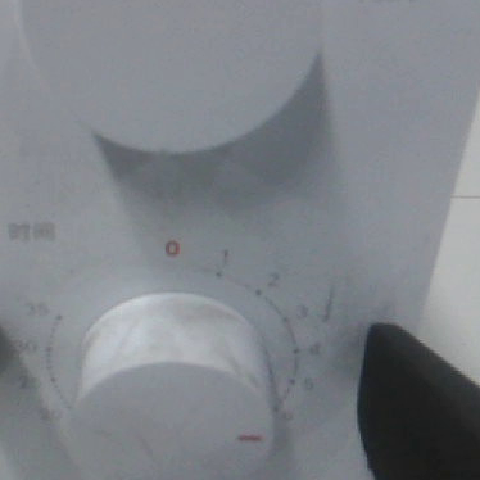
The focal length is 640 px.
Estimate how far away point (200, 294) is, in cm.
11.7
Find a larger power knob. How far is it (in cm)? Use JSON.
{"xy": [170, 25], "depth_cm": 7.7}
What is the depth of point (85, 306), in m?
0.119
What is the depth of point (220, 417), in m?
0.110
